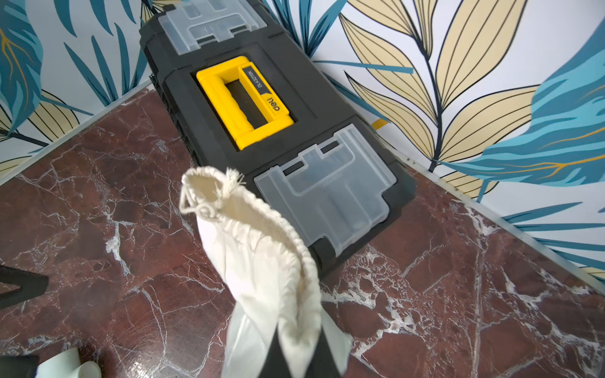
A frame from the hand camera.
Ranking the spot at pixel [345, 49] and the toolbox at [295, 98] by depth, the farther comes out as the spot at pixel [345, 49].
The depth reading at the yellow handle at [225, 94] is 252 millimeters.
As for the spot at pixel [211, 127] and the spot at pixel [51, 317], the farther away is the spot at pixel [51, 317].
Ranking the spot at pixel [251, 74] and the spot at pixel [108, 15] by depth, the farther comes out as the spot at pixel [108, 15].
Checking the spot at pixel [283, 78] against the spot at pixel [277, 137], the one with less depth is the spot at pixel [277, 137].
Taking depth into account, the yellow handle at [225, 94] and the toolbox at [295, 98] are 83 millimeters apart.
